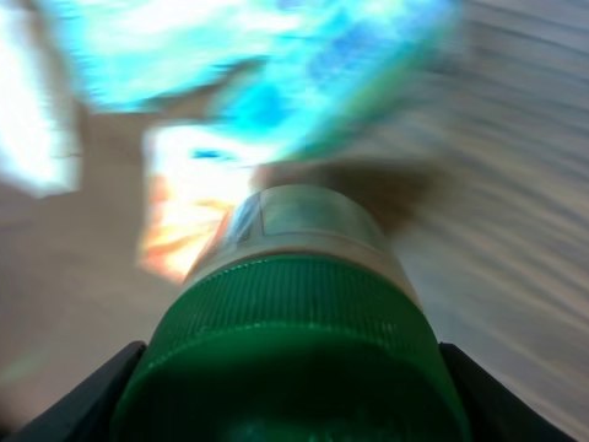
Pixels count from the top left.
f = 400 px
camera range to the upright green-capped bottle near (295, 356): 6 cm
greater camera distance (the spot at (17, 39), the spot at (223, 329)): the spot at (17, 39)
the spot at (69, 265) range from camera: 26 cm
sensor-to-spot at (6, 287) distance: 29 cm
